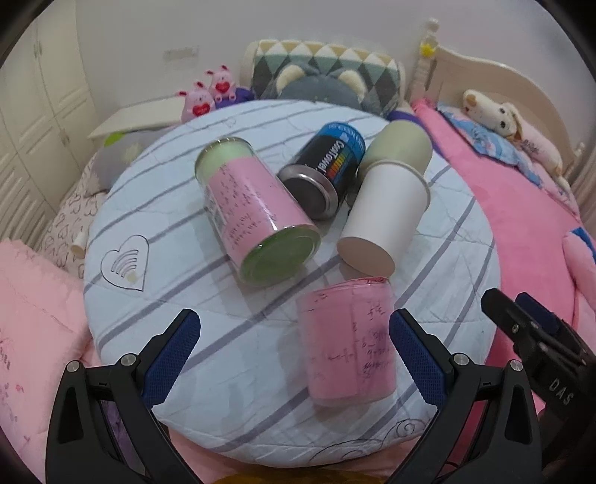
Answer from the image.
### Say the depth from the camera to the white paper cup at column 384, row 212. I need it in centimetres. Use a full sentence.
The distance from the camera to the white paper cup at column 384, row 212 is 16.6 centimetres.

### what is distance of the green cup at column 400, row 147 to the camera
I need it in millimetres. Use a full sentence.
The distance from the camera to the green cup at column 400, row 147 is 213 millimetres.

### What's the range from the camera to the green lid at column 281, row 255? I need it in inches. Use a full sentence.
Along the camera's viewing axis, the green lid at column 281, row 255 is 6.2 inches out.

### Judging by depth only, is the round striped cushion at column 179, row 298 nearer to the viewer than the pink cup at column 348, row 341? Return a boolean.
false

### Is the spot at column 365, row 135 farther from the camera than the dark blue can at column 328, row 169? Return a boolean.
true

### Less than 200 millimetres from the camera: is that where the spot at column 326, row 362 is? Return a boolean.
true

